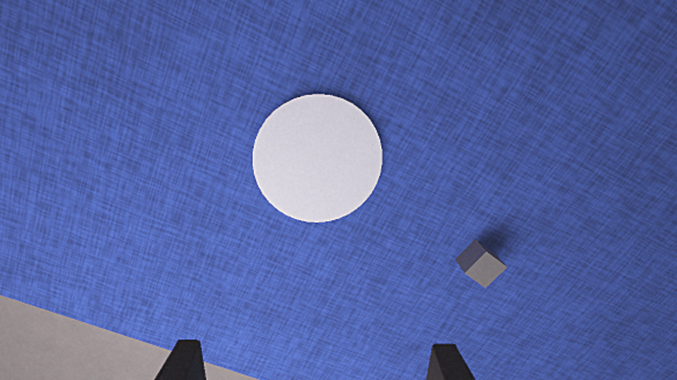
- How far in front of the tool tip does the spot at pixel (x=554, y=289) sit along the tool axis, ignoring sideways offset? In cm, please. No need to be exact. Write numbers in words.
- twenty-four centimetres
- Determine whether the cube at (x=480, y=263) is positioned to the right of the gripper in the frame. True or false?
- true
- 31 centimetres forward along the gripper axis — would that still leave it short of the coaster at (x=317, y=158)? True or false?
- false
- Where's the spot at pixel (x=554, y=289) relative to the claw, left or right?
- right
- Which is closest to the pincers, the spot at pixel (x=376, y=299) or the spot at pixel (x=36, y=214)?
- the spot at pixel (x=376, y=299)
